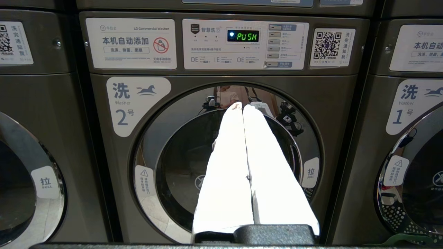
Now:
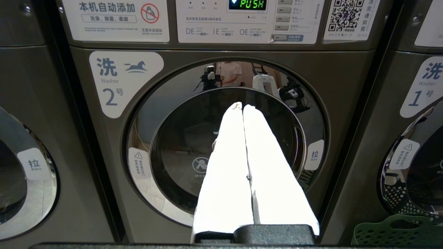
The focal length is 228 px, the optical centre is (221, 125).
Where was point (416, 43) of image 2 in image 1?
[390, 68]
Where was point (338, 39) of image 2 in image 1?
[323, 66]
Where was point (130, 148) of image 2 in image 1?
[136, 166]
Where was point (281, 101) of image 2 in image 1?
[276, 121]
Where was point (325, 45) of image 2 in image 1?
[312, 71]
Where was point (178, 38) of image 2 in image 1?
[184, 65]
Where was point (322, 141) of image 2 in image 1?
[316, 158]
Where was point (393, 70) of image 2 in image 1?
[374, 91]
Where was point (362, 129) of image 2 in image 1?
[354, 147]
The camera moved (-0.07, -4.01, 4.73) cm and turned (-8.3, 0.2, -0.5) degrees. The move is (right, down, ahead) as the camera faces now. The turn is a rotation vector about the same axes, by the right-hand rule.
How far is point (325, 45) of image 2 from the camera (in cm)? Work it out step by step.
Same point in image 1: (312, 71)
Lens distortion: small
With the camera's turn undone = (312, 71) rotated by (8.3, -0.2, 0.5) degrees = (316, 36)
Parallax in x = 316 − 325 = -9 px, too small to triangulate
Estimated depth ≈ 48.0 cm
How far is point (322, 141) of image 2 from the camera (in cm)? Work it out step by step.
Same point in image 1: (316, 158)
Lens distortion: small
With the camera's turn undone = (316, 158) rotated by (8.3, -0.2, 0.5) degrees = (314, 126)
Parallax in y = 126 − 141 = -15 px
Pixels from centre = 126 − 125 = 1 px
Depth = (focal length × move down − pixels from centre × move ahead) ÷ parallax = (228 × (-4.01) − 1 × 4.73) ÷ (-15) = (-914.28 − 4.73) ÷ (-15) = -919.01 ÷ (-15) = 61.3 cm
